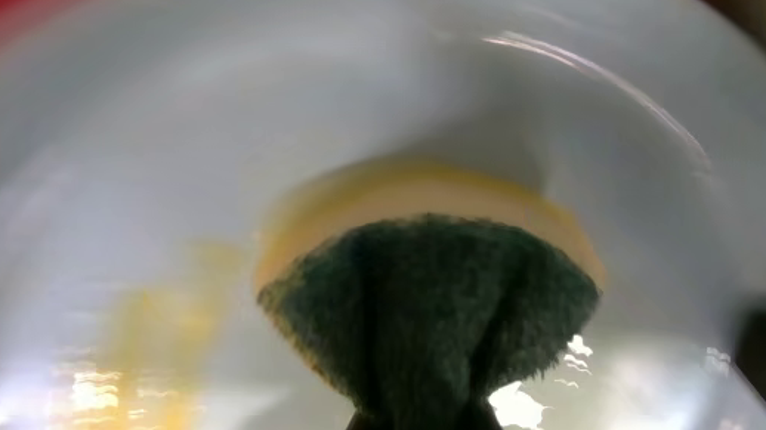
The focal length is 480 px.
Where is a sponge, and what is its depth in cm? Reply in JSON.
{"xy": [429, 297], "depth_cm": 7.8}
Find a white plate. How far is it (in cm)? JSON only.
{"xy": [268, 62], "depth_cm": 7.7}
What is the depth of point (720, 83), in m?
0.099
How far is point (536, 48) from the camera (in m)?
0.087
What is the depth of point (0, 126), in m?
0.073
